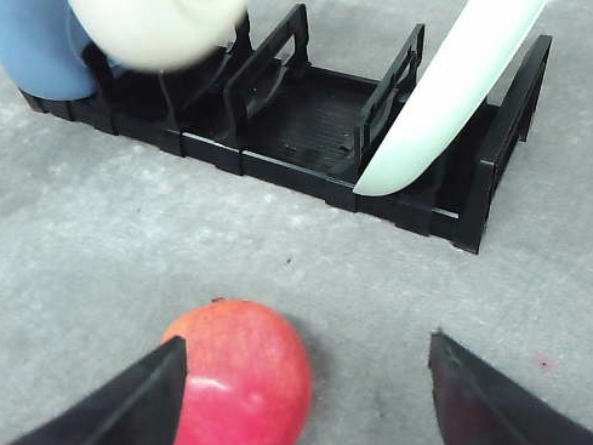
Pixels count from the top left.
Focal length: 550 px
Estimate how far from the lens the pomegranate at (249, 382) is. In cm, please. Leave out the unit. -> 24.0
Find the depth of pixel (123, 424). In cm, please. Leave out the unit. -> 9.0
Pixel (1, 289) nearer to the lens than pixel (392, 347)? -> No
Hey, which is nearer the camera, pixel (309, 383) or pixel (341, 80)? -> pixel (309, 383)
How far off is pixel (296, 376) from whoever took this picture, in cm? Leave out the unit. -> 25.1
how far away is the pomegranate at (249, 382) from pixel (309, 383)
In cm, please. Leave out the unit. -> 3.6
i need the depth for pixel (239, 104)
In cm, please. Leave out the unit. -> 36.6
